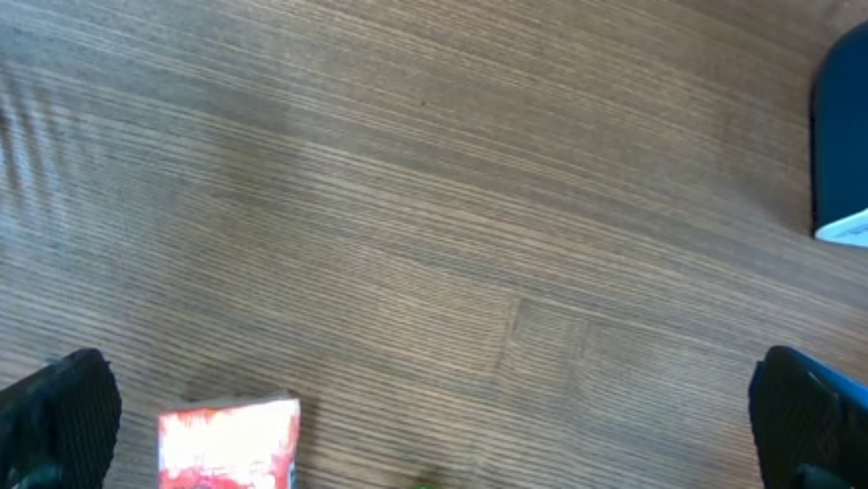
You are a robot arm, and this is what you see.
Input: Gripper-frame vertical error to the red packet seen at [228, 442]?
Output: 12.7 cm down
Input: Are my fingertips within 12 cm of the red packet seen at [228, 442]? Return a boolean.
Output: False
